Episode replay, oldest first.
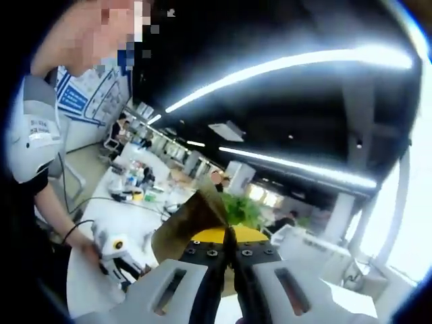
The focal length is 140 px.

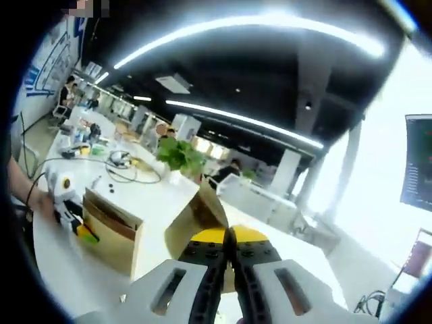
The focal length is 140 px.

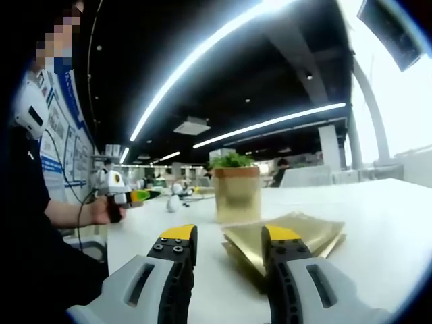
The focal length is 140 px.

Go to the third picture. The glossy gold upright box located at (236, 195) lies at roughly 38 cm from the camera.
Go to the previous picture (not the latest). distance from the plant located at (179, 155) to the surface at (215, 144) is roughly 419 cm
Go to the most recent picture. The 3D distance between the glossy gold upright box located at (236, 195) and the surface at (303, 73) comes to 310 cm.
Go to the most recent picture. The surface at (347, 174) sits 209 cm from the camera.
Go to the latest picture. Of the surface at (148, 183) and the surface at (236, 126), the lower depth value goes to the surface at (148, 183).
